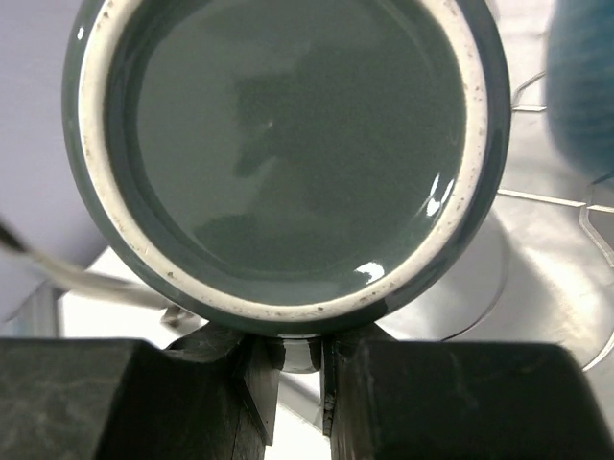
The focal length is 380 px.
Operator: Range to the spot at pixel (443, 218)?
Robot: roughly 0.075 m
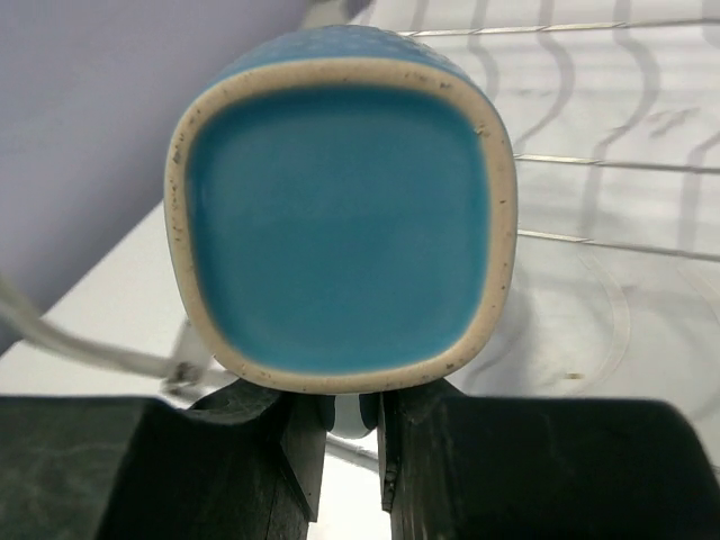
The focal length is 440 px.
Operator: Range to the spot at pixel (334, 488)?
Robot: roughly 0.092 m
